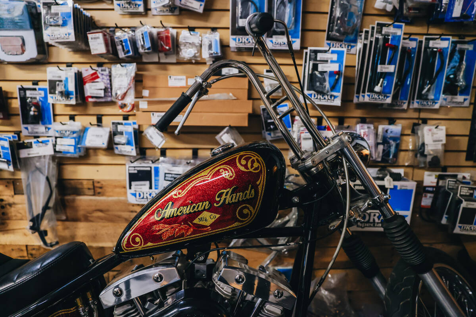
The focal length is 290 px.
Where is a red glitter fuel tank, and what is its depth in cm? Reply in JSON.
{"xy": [210, 203], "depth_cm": 69.7}
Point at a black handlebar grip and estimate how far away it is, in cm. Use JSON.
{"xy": [173, 112], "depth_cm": 78.5}
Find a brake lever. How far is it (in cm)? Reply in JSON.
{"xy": [187, 113], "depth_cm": 76.4}
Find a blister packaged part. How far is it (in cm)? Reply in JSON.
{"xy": [383, 62], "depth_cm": 125.2}
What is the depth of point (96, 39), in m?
1.228
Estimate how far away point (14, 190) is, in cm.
145.6
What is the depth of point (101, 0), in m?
1.293
